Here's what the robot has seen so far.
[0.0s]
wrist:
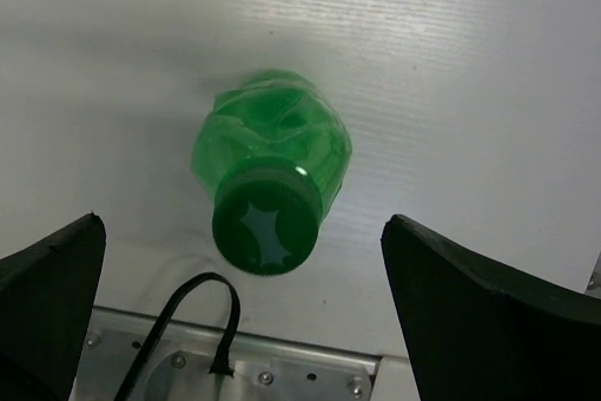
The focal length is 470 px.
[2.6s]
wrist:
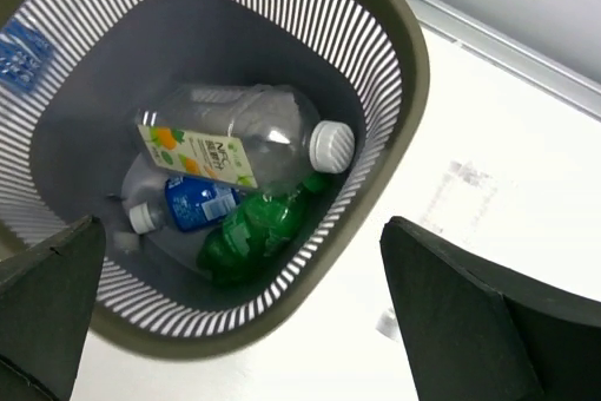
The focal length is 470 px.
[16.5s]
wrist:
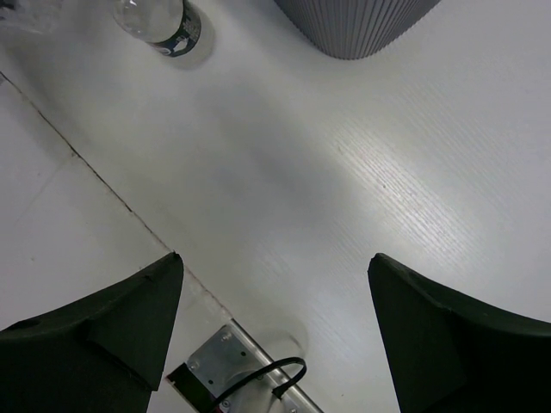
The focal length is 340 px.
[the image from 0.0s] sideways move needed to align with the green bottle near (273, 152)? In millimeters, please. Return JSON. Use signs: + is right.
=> {"right_mm": 9}
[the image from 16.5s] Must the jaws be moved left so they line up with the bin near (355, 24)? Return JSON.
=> {"estimate": false}
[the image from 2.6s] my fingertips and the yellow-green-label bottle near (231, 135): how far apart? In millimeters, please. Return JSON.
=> {"estimate_mm": 241}
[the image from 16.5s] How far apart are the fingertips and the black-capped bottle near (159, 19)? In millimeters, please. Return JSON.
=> {"estimate_mm": 242}
